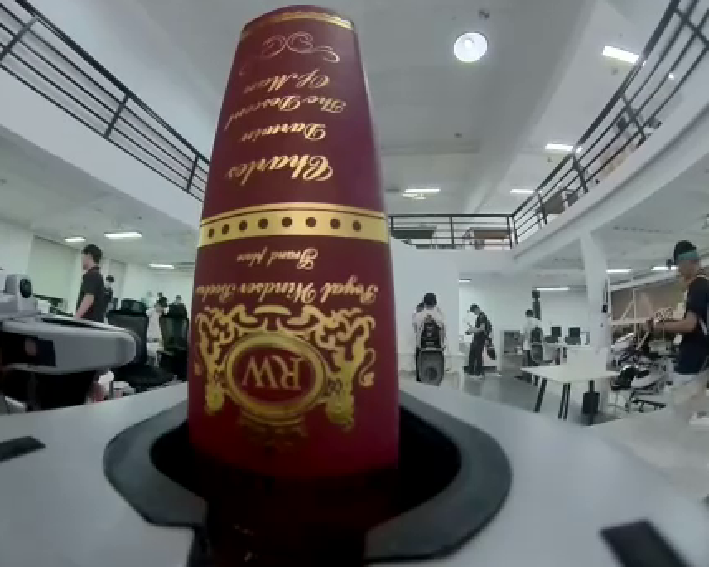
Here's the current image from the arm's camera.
How do point (x=501, y=307) and point (x=173, y=83) compare, which is closer to the camera?
1. point (x=501, y=307)
2. point (x=173, y=83)
2

Is the gap between the camera and point (x=161, y=201) smaller than 1 metre?
1. Yes
2. No
2

Give the 3D distance separating point (x=161, y=201) and point (x=93, y=153).
1. 0.50 metres
2. 1.10 metres
2

If you stretched a string from point (x=173, y=83) straight to point (x=174, y=324), how long would it be?
1. 3.71 metres
2. 5.73 metres
1

Estimate the camera's range to point (x=93, y=153).
1. 0.73 metres
2. 1.49 metres
3. 1.04 metres
2

Quick sanity check: point (x=516, y=277) more than 4 metres out from the camera?
1. Yes
2. No
1

